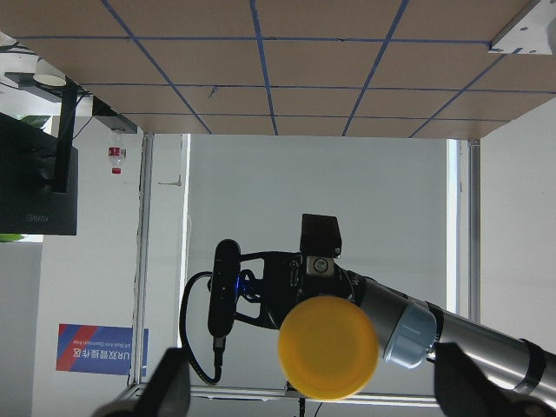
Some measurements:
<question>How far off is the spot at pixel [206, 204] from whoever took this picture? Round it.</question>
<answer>Around 250 cm</answer>
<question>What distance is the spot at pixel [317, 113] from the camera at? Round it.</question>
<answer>Around 121 cm</answer>
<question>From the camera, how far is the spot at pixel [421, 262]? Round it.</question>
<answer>Around 235 cm</answer>
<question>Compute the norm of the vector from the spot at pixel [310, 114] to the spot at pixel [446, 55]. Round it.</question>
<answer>Around 47 cm</answer>
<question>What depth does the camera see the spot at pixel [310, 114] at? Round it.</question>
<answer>Around 121 cm</answer>
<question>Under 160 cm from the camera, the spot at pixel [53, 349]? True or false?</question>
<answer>False</answer>
